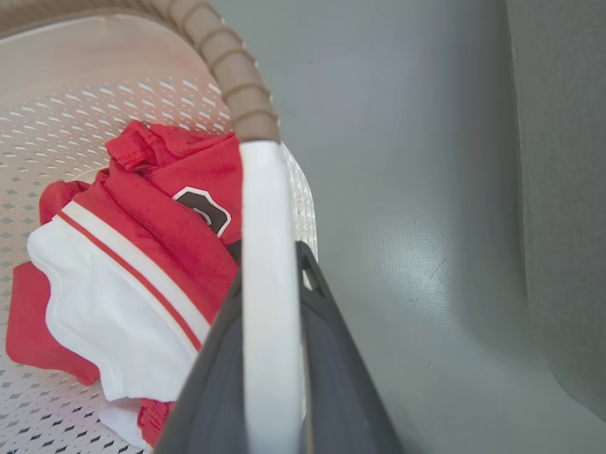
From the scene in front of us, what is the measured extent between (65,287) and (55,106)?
0.11 metres

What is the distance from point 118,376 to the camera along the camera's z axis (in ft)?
0.53

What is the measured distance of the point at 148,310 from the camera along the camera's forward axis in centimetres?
14.5

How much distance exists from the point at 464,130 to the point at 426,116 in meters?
0.03

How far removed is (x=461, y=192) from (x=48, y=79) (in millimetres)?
271

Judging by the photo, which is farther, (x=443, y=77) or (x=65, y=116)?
(x=443, y=77)

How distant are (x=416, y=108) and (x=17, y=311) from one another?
321 mm

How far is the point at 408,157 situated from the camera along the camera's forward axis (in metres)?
0.24

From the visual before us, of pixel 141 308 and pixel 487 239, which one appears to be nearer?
pixel 141 308

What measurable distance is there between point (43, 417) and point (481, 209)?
33.5cm

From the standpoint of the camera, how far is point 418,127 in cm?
23.7

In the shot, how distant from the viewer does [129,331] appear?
0.477ft

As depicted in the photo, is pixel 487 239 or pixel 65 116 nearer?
pixel 65 116

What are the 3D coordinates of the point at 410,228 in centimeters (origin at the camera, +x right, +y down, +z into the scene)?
(7.8, 0.1, 23.7)

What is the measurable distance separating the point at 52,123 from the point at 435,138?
10.24 inches

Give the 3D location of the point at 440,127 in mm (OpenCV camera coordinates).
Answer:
(100, -73, 237)

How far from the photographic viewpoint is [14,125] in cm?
16.3

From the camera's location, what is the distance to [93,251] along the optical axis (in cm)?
14.4

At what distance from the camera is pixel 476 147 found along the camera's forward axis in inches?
9.53

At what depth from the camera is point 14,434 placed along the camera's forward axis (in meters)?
0.16

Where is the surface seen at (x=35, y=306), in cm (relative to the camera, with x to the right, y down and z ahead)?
(-18.0, 5.4, 18.5)
